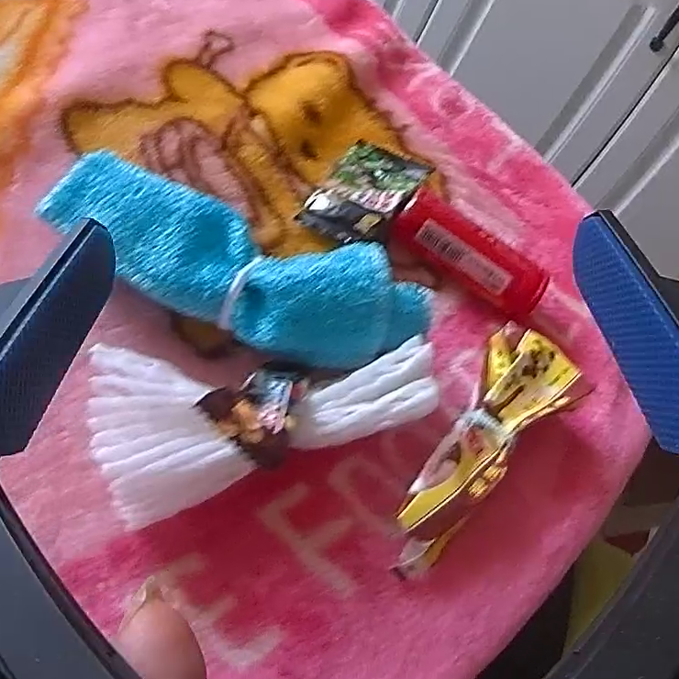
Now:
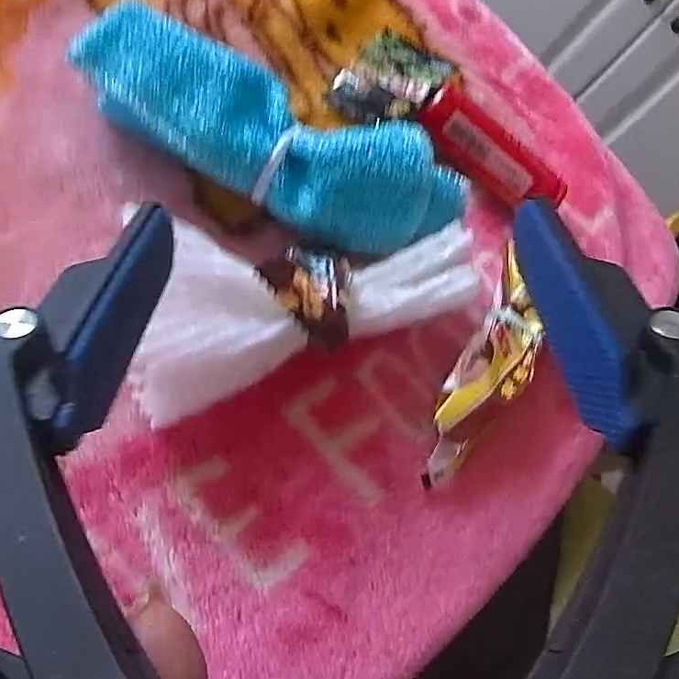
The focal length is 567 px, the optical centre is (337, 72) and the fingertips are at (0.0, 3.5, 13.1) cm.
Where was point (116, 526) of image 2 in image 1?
[104, 610]
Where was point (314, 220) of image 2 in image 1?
[275, 345]
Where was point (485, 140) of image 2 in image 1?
[459, 244]
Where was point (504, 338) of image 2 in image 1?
[475, 438]
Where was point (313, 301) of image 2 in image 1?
[252, 428]
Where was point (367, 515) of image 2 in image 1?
[341, 605]
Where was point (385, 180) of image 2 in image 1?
[340, 304]
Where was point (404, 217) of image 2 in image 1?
[364, 334]
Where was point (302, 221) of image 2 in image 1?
[264, 346]
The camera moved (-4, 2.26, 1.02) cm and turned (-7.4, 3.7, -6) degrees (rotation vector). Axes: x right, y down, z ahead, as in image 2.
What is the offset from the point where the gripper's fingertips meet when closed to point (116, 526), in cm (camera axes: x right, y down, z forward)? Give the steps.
Same point in image 1: (104, 610)
Lens distortion: too large to triangulate
Estimated depth ≈ 12.3 cm
Right of the camera ≈ -6.9 cm
Down from the camera ≈ 14.1 cm
Offset = (right, down, depth) − fingertips = (-6.9, 14.1, 12.3) − (0.0, 3.5, 13.1) = (-6.9, 10.6, -0.8) cm
Is that point where the fingertips would close? no
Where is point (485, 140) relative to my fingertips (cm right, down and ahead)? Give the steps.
Same point in image 1: (459, 244)
Lens distortion: small
With the camera's turn undone = (459, 244) rotated by (7.4, -3.7, 6) degrees = (404, 175)
Shift in x = 404 − 485 = -81 px
Pixels from centre = 404 − 337 = 67 px
Depth = (focal length × move right − pixels from centre × move ahead) ÷ shift = (567 × (-4) − 67 × 1.02) ÷ (-81) = (-2268 − 68.34) ÷ (-81) = -2336.34 ÷ (-81) = 28.8 cm
Right of the camera ≈ 7.8 cm
Down from the camera ≈ 3.6 cm
Offset = (right, down, depth) − fingertips = (7.8, 3.6, 28.8) − (0.0, 3.5, 13.1) = (7.8, 0.1, 15.7) cm
Is that point where the fingertips would close? no
